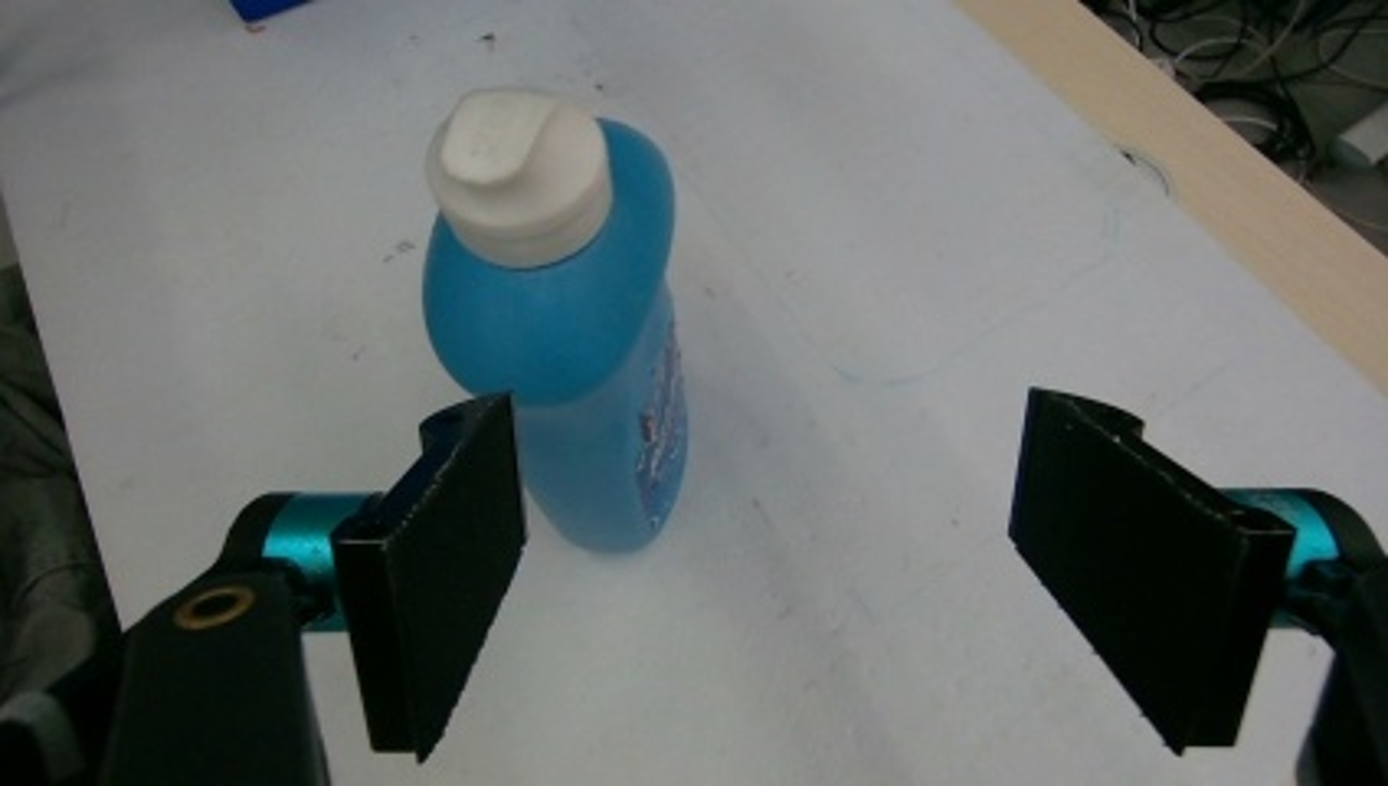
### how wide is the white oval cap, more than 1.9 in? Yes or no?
no

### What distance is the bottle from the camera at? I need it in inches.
5

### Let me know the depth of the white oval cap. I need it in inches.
5

